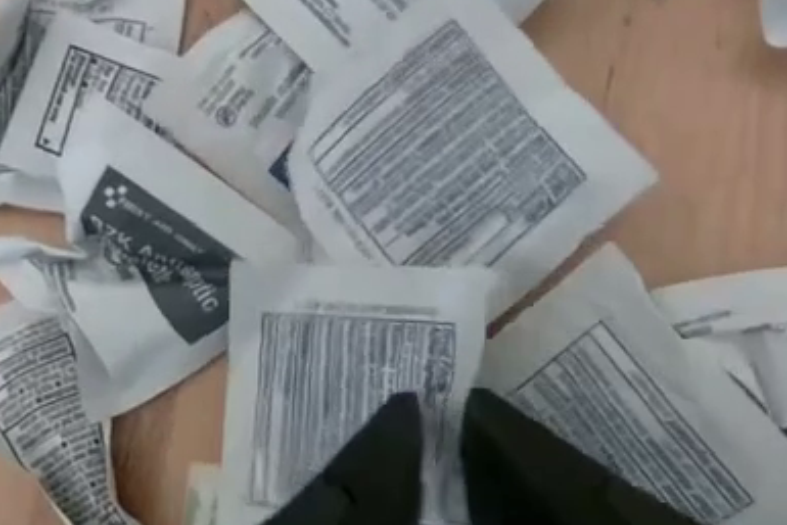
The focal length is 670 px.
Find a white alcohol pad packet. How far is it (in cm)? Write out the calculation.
Pixel: (463, 166)
Opposite edges: (354, 57), (547, 276)
Size in the image = sqrt((547 - 354)^2 + (276 - 57)^2) = 292 px
Physical size: about 5.3 cm
Depth = focal length * physical size / size in the image = 670 * 5.3 / 292 = 12.2 cm
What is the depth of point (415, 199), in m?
0.114
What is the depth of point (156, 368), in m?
0.126
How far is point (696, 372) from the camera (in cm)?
10.4
